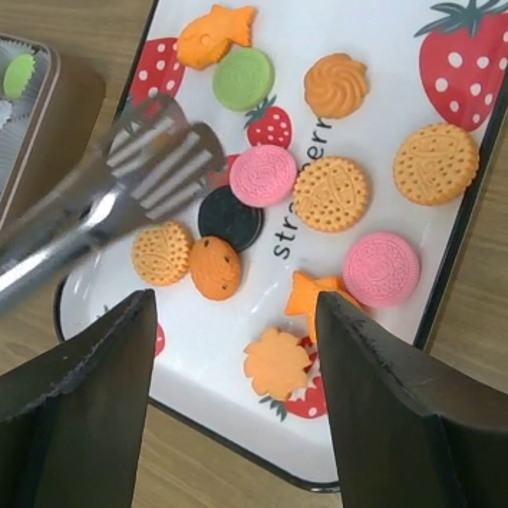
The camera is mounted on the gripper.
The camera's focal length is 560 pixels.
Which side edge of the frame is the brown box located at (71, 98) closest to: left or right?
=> Left
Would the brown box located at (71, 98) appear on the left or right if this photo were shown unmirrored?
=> Left
